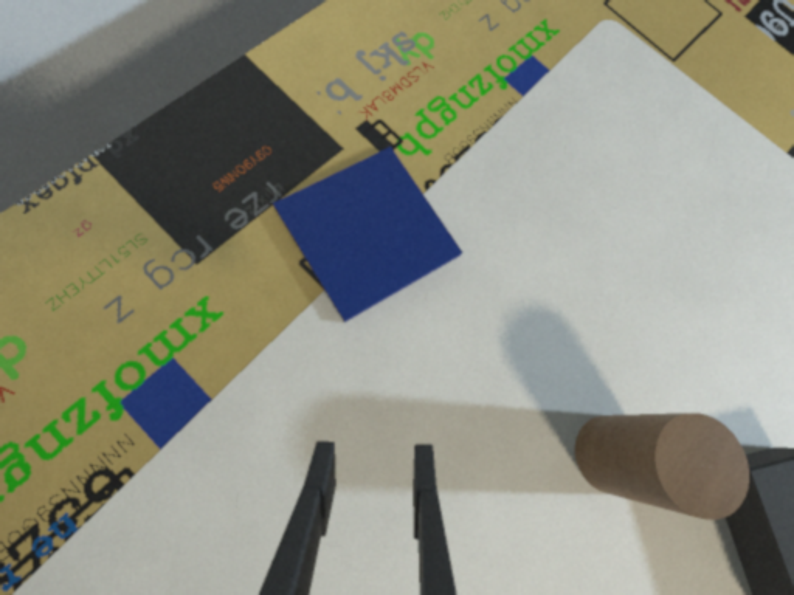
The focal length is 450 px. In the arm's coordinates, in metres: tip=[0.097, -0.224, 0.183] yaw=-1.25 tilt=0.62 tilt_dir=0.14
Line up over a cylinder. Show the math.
Cylinder: at (666, 462)
Going straight down, the gripper lands at: (359, 446)
Error right in the picture ≈ 0.130 m
Error up in the picture ≈ 0.000 m
Picture right, in the arm's axes = (cos(yaw), sin(yaw)) = (cos(-1.25), sin(-1.25)) = (0.315, -0.949)
Picture up, in the arm's axes = (-sin(yaw), cos(yaw)) = (0.949, 0.315)
Move = error right × picture right + error up × picture up = 0.130 × (0.315, -0.949) + 0.000 × (0.949, 0.315) = (0.041, -0.123) m
Goal = tip + move = (0.097, -0.224) + (0.041, -0.123) = (0.138, -0.347) m
Distance to move = √(0.041² + (-0.123)²) = 0.130 m
Lined up to begin with (within 0.02 m)? 0.130 ≥ 0.02, so no
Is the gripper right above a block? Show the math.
Block: at (766, 522)
Going straight down, the gripper lands at: (359, 446)
Error right in the picture ≈ 0.213 m
Error up in the picture ≈ -0.031 m
Picture right, in the arm's axes = (cos(yaw), sin(yaw)) = (cos(-1.25), sin(-1.25)) = (0.315, -0.949)
Picture up, in the arm's axes = (-sin(yaw), cos(yaw)) = (0.949, 0.315)
Move = error right × picture right + error up × picture up = 0.213 × (0.315, -0.949) + (-0.031) × (0.949, 0.315) = (0.038, -0.212) m
Goal = tip + move = (0.097, -0.224) + (0.038, -0.212) = (0.135, -0.436) m
Distance to move = √(0.038² + (-0.212)²) = 0.215 m
Lined up (within 0.02 m)? 0.215 ≥ 0.02, so no
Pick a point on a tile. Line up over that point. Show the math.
Tile: at (366, 233)
Going straight down, the gripper lands at: (359, 446)
Error right in the picture ≈ -0.002 m
Error up in the picture ≈ 0.125 m
Picture right, in the arm's axes = (cos(yaw), sin(yaw)) = (cos(-1.25), sin(-1.25)) = (0.315, -0.949)
Picture up, in the arm's axes = (-sin(yaw), cos(yaw)) = (0.949, 0.315)
Move = error right × picture right + error up × picture up = -0.002 × (0.315, -0.949) + 0.125 × (0.949, 0.315) = (0.118, 0.041) m
Goal = tip + move = (0.097, -0.224) + (0.118, 0.041) = (0.215, -0.183) m
Distance to move = √(0.118² + 0.041²) = 0.125 m
Lined up to begin with (within 0.02 m)? 0.125 ≥ 0.02, so no
